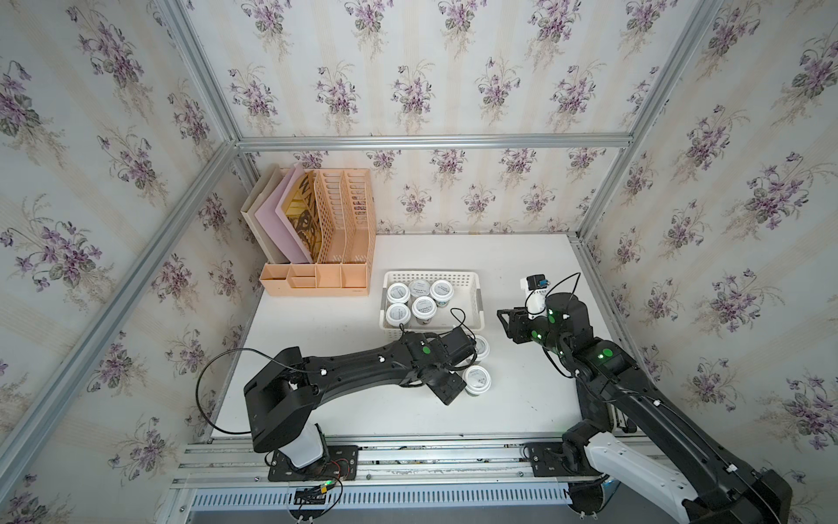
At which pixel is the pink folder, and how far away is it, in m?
(269, 213), 0.885 m
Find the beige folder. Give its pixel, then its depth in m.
(271, 178), 0.955 m
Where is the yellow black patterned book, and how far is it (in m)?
(300, 209), 0.995 m
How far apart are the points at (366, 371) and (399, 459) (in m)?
0.405
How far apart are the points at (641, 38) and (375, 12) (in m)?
0.659
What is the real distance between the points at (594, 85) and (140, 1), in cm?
109.4
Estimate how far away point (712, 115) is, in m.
0.747
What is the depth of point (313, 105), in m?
0.910
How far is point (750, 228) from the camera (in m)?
0.671
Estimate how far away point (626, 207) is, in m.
1.041
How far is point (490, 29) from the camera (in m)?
0.788
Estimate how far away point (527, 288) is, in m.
0.687
